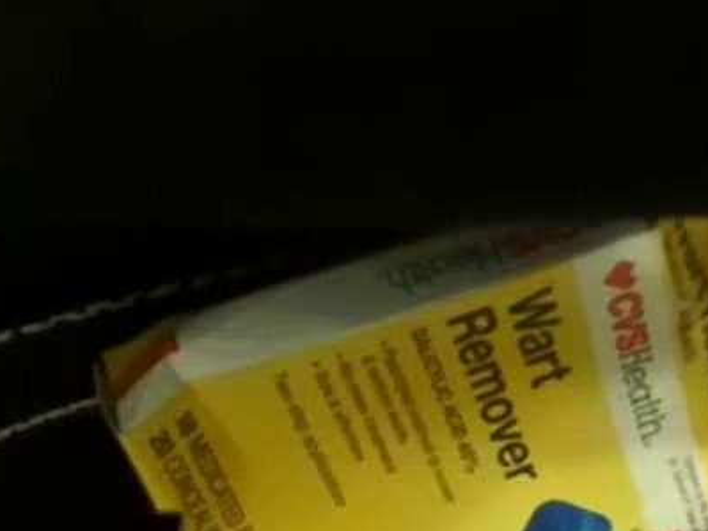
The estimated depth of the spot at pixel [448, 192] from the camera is 0.156 meters.
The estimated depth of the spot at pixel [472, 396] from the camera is 0.206 meters.
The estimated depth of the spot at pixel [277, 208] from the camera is 0.158 meters.
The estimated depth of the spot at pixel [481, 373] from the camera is 0.204 meters.
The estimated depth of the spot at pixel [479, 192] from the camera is 0.156 meters.
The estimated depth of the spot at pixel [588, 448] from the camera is 0.215 meters.
